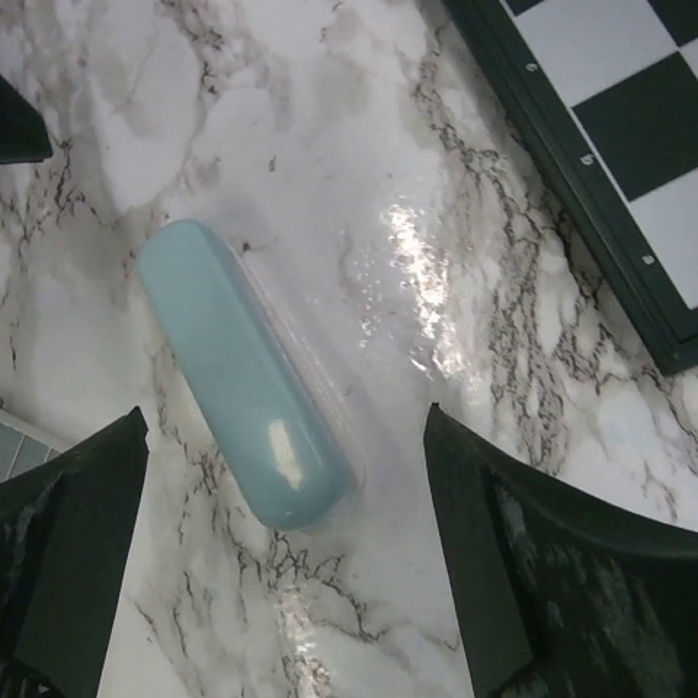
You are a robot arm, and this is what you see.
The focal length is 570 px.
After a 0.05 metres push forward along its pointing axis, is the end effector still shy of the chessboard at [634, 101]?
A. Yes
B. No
A. Yes
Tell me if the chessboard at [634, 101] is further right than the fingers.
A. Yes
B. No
A. Yes
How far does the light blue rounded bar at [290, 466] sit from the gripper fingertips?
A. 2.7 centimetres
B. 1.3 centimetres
B. 1.3 centimetres
